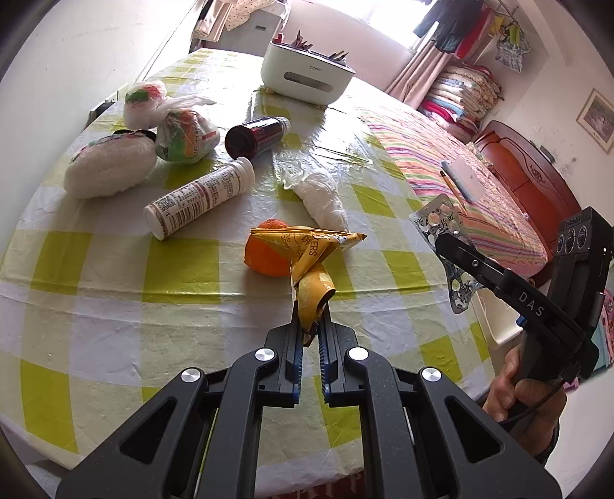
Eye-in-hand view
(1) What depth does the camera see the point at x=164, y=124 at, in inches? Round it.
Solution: Roughly 7 inches
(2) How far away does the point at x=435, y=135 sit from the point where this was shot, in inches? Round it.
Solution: Roughly 41 inches
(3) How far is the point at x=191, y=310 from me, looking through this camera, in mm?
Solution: Roughly 142 millimeters
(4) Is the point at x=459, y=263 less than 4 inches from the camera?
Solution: No
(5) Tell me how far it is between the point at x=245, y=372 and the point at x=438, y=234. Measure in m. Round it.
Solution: Roughly 0.18 meters
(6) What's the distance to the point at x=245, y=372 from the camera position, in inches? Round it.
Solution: Roughly 3 inches
